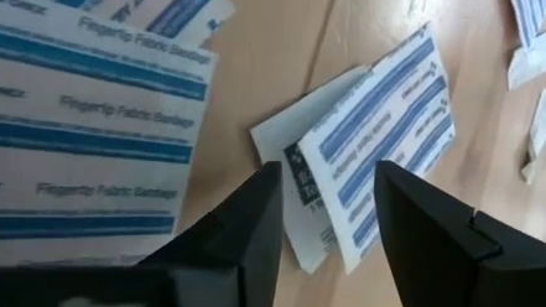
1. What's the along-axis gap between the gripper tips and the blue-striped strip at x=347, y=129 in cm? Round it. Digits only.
3
